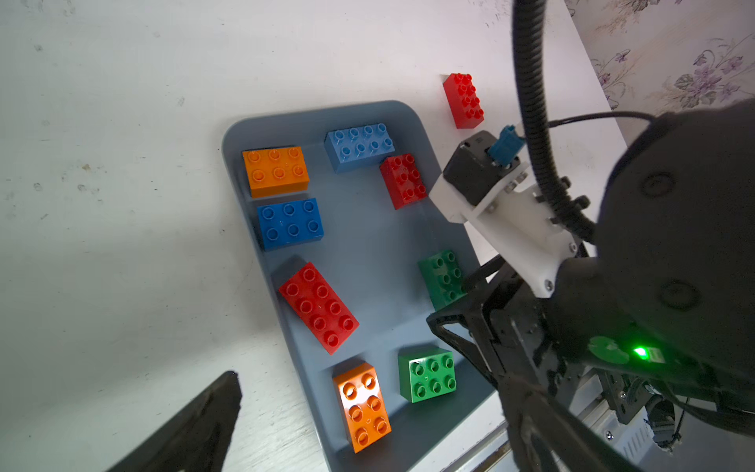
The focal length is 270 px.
How far apart are the jaw tips and the dark blue brick @ 289,222 in cm? Answer in JSON.
Answer:
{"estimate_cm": 15.1}
how do i move the hand so it points straight at the orange brick @ 276,168, left/right and up/down
Measure in cm. Answer in JSON. Use signs: + is right and up.
Answer:
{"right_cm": -8.0, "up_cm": 3.4}
Does the long green brick @ 426,367 lie closer than 39 centimetres to the tips of the claw? Answer in JSON.
Answer:
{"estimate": true}
